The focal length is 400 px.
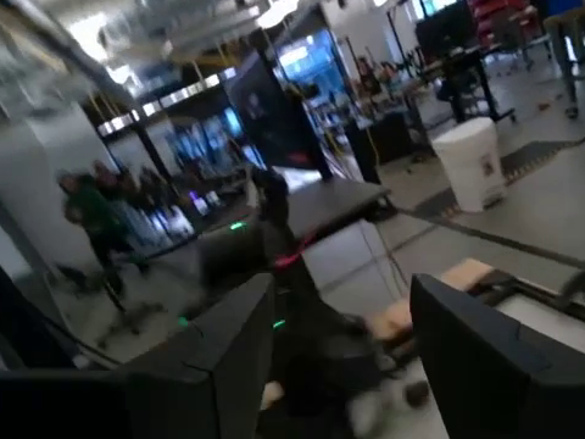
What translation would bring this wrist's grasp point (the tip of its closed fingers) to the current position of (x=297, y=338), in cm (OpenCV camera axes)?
(-1.0, 9.2, 26.2)

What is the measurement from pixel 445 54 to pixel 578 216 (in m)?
2.705

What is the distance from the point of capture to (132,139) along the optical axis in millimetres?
4840

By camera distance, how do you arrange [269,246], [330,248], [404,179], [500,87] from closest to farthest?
[269,246] < [330,248] < [404,179] < [500,87]

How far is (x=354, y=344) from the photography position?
379 mm

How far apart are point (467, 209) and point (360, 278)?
3.467 ft

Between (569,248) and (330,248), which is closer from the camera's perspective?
(569,248)

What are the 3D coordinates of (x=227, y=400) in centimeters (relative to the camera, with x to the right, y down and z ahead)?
(-1.0, 2.9, 6.4)

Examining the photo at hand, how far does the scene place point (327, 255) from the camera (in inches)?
133.03

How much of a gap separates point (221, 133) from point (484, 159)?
319.3 cm

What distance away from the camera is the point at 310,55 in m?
5.012

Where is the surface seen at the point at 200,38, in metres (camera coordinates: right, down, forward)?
(-1.092, -2.155, 4.764)

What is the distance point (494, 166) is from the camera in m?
2.886

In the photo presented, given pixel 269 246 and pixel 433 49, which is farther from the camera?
pixel 433 49

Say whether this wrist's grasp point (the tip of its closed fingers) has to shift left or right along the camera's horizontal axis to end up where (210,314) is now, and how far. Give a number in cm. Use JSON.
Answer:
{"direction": "left", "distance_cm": 3.1}

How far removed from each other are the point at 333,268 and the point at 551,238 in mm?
1489

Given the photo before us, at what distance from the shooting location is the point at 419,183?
13.300ft

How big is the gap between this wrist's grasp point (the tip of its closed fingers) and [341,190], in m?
1.301

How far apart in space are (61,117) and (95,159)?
0.584 m

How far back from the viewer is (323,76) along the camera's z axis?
504.7 cm

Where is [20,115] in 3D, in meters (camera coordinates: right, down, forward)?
(-3.058, -1.171, 4.550)

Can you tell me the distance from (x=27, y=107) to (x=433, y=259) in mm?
4636

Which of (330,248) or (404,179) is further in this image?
(404,179)

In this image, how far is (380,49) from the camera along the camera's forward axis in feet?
16.211

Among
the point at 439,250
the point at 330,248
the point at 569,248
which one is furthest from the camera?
the point at 330,248

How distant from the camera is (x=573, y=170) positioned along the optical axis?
112.94 inches

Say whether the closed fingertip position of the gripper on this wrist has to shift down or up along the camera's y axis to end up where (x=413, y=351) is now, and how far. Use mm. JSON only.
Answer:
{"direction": "down", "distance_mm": 222}
